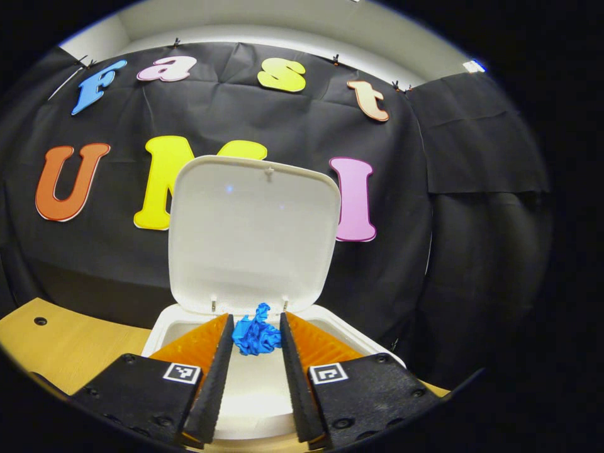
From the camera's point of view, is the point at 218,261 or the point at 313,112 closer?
the point at 218,261

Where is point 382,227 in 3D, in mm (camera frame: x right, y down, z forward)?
(278, 2, 654)

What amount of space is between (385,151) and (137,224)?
84.1cm

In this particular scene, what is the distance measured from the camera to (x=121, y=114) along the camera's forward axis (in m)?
0.33

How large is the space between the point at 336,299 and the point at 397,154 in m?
0.65

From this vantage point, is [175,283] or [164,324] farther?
[175,283]

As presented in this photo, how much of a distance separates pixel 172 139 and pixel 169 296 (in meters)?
0.48

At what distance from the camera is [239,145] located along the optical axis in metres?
0.50

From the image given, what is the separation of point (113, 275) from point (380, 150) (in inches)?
37.55

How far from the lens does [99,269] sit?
30.6 centimetres

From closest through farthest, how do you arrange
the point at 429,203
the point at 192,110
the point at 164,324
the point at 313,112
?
the point at 164,324 < the point at 192,110 < the point at 313,112 < the point at 429,203

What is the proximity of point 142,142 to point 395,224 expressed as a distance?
0.87m

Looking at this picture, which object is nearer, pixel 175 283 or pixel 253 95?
pixel 175 283

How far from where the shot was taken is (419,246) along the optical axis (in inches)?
27.46

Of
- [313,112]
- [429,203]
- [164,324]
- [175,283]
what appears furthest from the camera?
[429,203]

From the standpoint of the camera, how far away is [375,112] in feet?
2.17

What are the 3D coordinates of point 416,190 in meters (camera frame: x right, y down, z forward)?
(0.481, -0.164, 0.724)

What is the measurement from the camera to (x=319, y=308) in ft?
0.80

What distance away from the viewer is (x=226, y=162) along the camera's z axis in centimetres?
18.0

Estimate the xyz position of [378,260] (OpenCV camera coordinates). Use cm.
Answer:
(27.1, 12.9, 66.2)

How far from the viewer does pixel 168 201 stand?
16.69 inches

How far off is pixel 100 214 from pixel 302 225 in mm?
521

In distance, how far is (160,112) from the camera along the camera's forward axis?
1.301 ft
